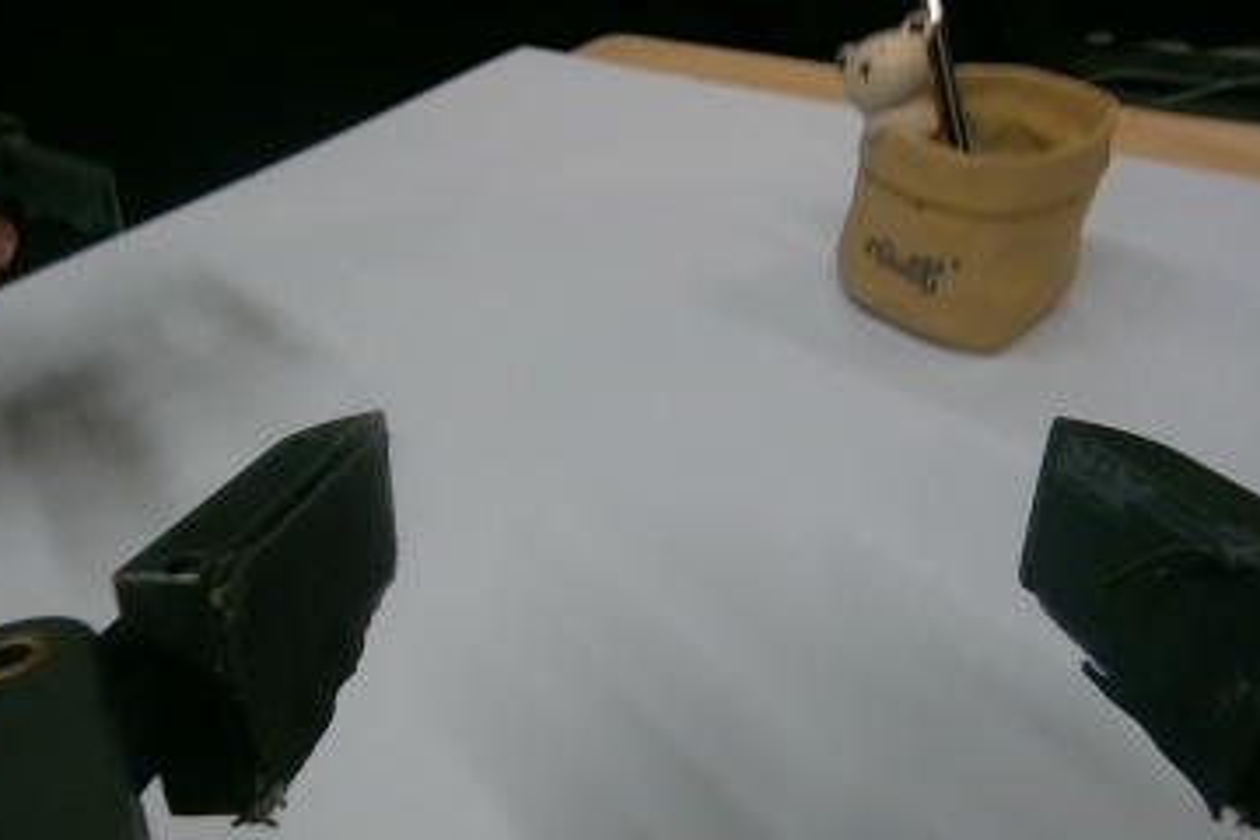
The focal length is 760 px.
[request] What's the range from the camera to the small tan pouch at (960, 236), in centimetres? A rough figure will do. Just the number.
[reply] 25
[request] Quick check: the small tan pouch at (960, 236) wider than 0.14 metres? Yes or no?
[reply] No
